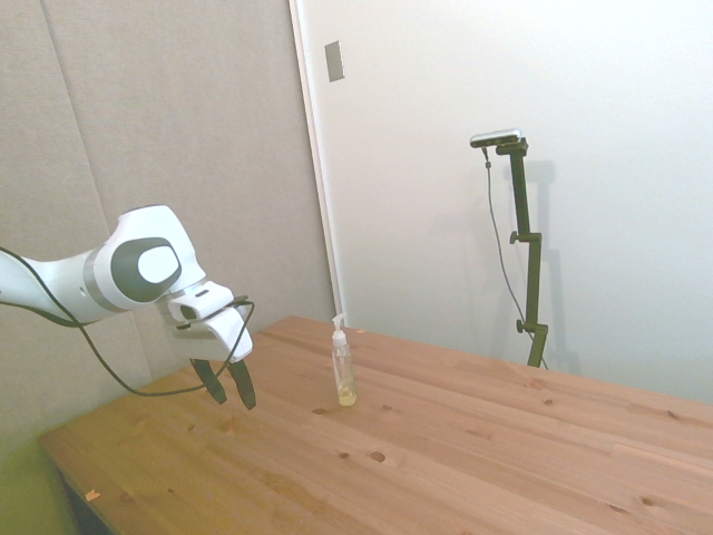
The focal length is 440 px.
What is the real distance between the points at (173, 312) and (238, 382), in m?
0.148
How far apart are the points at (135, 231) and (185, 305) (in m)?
0.124
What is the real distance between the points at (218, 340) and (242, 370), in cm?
7.2
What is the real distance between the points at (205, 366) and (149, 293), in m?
0.216
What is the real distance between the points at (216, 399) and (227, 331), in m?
0.191
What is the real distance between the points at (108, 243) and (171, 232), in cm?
8.8
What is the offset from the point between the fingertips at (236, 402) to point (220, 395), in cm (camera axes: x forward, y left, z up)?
2.2, 3.5, 0.7
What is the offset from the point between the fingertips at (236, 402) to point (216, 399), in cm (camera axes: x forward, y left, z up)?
1.7, 3.9, 0.1
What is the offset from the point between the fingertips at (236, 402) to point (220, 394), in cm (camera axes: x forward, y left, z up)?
2.3, 3.5, 0.9
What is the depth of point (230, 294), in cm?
66.2
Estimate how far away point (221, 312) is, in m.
0.650
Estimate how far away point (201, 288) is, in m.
0.673
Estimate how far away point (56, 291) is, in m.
0.591
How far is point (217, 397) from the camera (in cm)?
76.5
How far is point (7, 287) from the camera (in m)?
0.545
